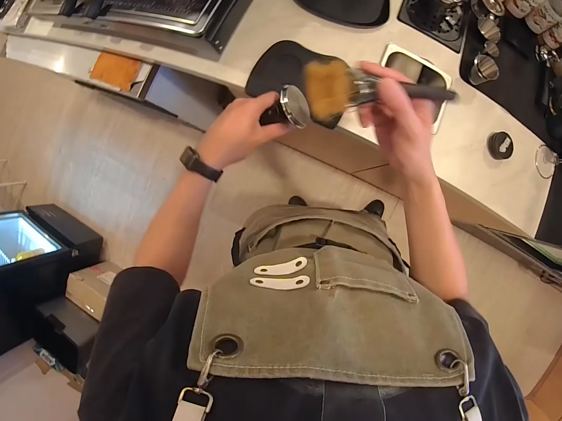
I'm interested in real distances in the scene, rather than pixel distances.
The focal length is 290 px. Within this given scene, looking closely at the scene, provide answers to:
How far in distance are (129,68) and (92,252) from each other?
4.053ft

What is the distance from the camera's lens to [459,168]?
1.831ft

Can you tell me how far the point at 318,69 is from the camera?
0.247 m

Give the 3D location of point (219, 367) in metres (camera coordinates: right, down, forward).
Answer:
(-0.044, 0.114, 0.186)

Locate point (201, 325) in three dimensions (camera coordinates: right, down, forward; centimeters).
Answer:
(-6.6, 9.8, 22.5)

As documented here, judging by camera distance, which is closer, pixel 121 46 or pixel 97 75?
pixel 121 46

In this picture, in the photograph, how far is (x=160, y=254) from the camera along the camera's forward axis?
36.0 cm

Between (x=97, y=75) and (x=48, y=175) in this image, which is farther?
(x=48, y=175)

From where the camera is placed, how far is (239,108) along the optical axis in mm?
363

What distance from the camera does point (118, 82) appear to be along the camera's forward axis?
2.143ft

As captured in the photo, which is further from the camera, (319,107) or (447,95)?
(447,95)

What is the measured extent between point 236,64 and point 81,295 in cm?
129.5

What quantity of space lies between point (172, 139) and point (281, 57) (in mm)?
932

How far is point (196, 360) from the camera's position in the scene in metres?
0.193

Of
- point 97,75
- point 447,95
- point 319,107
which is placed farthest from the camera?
point 97,75

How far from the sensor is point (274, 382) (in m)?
0.185

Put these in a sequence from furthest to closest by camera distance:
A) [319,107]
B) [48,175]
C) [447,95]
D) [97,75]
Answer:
[48,175] > [97,75] > [447,95] > [319,107]

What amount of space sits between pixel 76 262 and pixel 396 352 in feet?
5.262

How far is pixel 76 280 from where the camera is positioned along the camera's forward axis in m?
1.188

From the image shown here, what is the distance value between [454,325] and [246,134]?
341mm

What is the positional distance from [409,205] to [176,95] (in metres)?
0.820

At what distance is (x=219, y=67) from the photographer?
1.857 feet

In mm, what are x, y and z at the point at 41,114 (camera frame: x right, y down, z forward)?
(-1675, -663, 1426)
